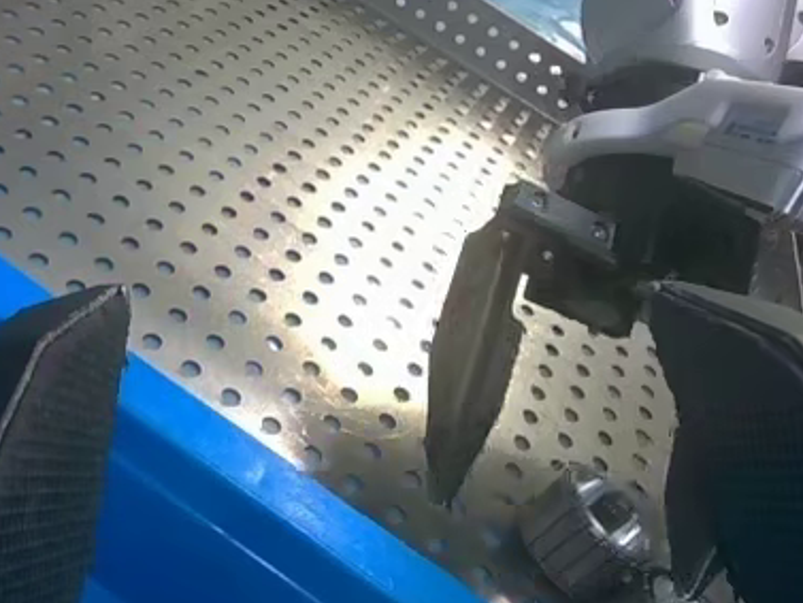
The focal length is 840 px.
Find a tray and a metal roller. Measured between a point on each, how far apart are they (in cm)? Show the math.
Tray: pixel (160, 77), depth ≈ 35.8 cm
Metal roller: pixel (582, 529), depth ≈ 23.7 cm
Offset in the image plane ≈ 20.6 cm
Depth offset = 35.8 - 23.7 = 12.1 cm
Total distance = sqrt(offset in the image plane^2 + depth offset^2) = sqrt(20.6^2 + 12.1^2) = 23.9 cm
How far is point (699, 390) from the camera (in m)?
0.090
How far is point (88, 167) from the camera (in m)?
0.295
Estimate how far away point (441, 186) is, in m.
0.388
